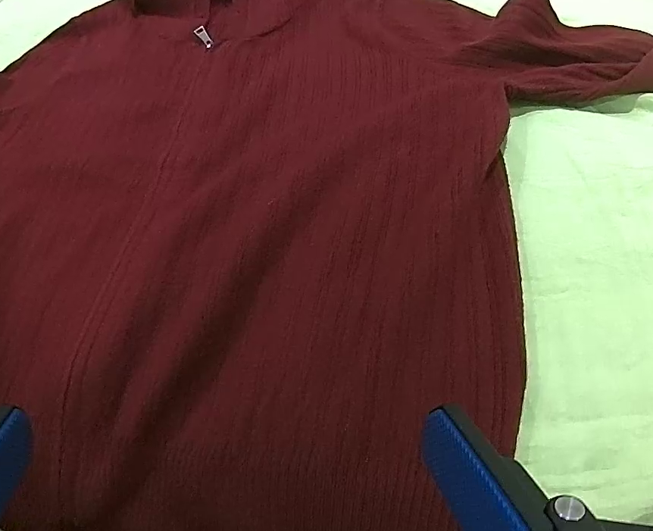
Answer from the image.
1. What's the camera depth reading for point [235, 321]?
It's 19.5 cm away.
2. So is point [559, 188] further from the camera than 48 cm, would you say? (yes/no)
no
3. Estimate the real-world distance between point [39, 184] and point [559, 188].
Around 33.5 cm.
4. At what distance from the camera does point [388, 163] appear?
Maybe 23.9 cm.
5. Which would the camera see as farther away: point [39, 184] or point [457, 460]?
Probably point [39, 184].
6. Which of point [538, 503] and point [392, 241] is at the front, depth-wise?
Point [538, 503] is nearer.
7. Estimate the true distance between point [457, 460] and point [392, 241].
Around 12.6 cm.
